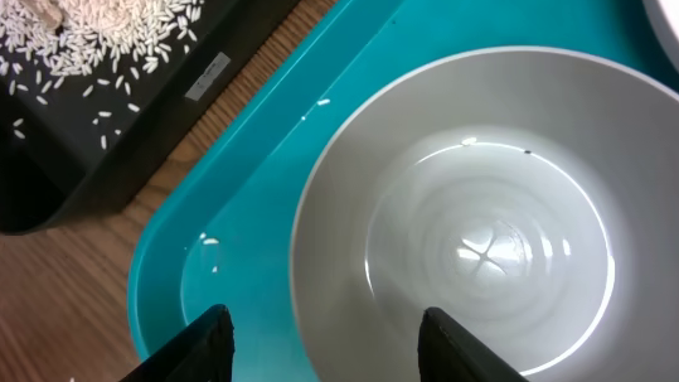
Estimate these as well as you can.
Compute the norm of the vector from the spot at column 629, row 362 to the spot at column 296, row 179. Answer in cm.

Around 12.5cm

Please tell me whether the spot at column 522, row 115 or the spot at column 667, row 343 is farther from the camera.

The spot at column 522, row 115

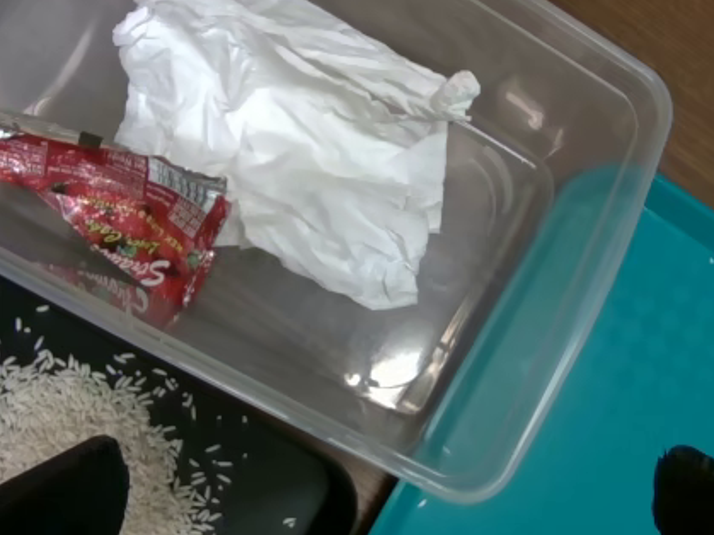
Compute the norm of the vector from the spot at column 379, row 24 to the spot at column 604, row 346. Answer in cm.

Around 21.3cm

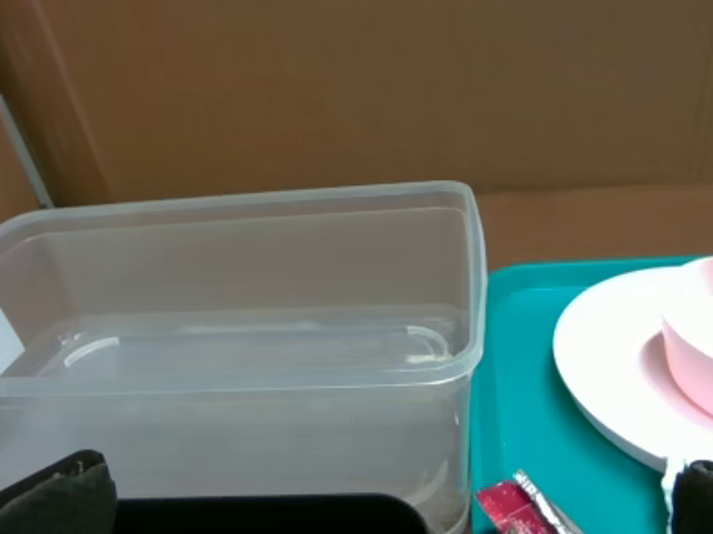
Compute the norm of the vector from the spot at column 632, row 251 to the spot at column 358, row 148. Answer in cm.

Around 30.0cm

